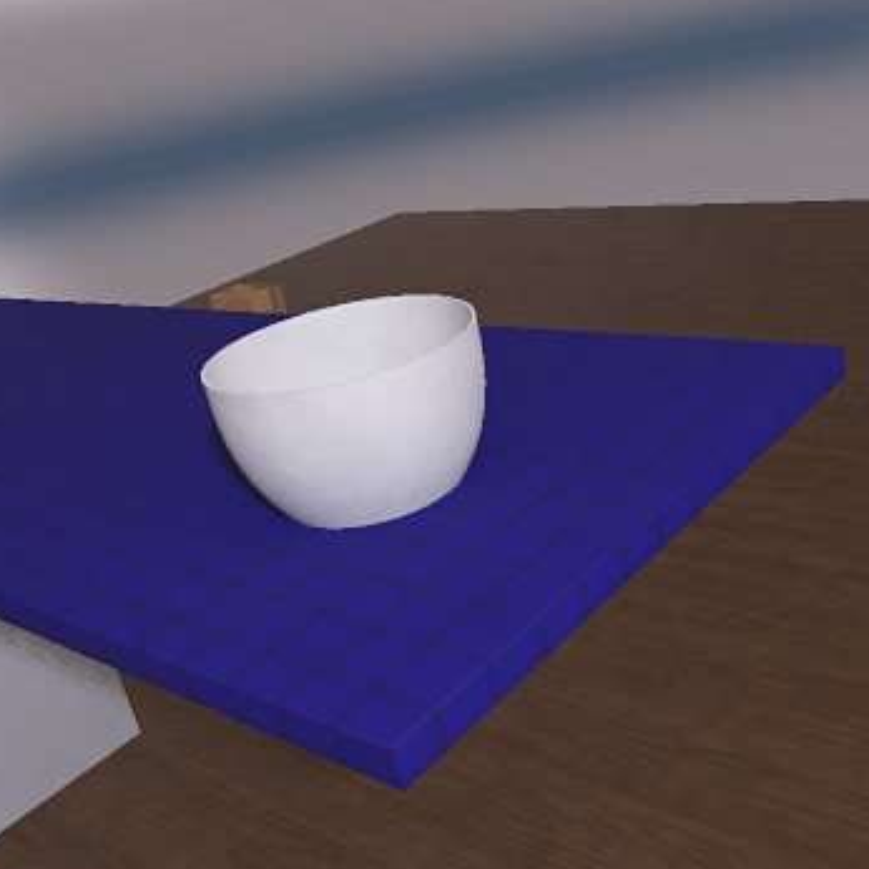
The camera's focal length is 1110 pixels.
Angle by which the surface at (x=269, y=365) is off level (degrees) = 87
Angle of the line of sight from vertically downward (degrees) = 68
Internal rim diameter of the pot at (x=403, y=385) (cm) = 19.9
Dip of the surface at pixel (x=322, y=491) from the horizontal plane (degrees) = 71
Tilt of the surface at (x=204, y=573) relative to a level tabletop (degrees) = 0
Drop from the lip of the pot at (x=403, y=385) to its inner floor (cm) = 11.0
